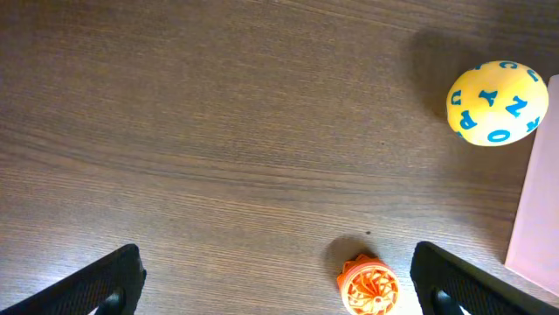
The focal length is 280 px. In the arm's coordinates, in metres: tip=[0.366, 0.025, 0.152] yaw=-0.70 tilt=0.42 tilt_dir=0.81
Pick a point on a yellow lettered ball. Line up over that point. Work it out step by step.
Yellow lettered ball: at (498, 103)
Spot straight below the gripper: (274, 187)
Offset right in the picture ≈ 0.159 m
Offset up in the picture ≈ 0.070 m
Picture right, in the arm's axes = (cos(yaw), sin(yaw)) = (cos(-0.70), sin(-0.70)) = (0.765, -0.644)
Picture up, in the arm's axes = (-sin(yaw), cos(yaw)) = (0.644, 0.765)
Move = offset right * picture right + offset up * picture up = 0.159 * (0.765, -0.644) + 0.070 * (0.644, 0.765) = (0.167, -0.049) m
Goal = tip + move = (0.366, 0.025) + (0.167, -0.049) = (0.533, -0.024) m
Distance to move = sqrt(0.167^2 + (-0.049)^2) = 0.174 m
Lined up before moving (within 0.02 m)? 0.174 >= 0.02, so no
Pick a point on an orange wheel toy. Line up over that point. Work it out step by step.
Orange wheel toy: at (369, 286)
Spot straight below the gripper: (274, 187)
Offset right in the picture ≈ 0.083 m
Offset up in the picture ≈ -0.083 m
Picture right, in the arm's axes = (cos(yaw), sin(yaw)) = (cos(-0.70), sin(-0.70)) = (0.765, -0.644)
Picture up, in the arm's axes = (-sin(yaw), cos(yaw)) = (0.644, 0.765)
Move = offset right * picture right + offset up * picture up = 0.083 * (0.765, -0.644) + (-0.083) * (0.644, 0.765) = (0.010, -0.117) m
Goal = tip + move = (0.366, 0.025) + (0.010, -0.117) = (0.376, -0.092) m
Distance to move = sqrt(0.010^2 + (-0.117)^2) = 0.117 m
Lined up before moving (within 0.02 m)? 0.117 >= 0.02, so no
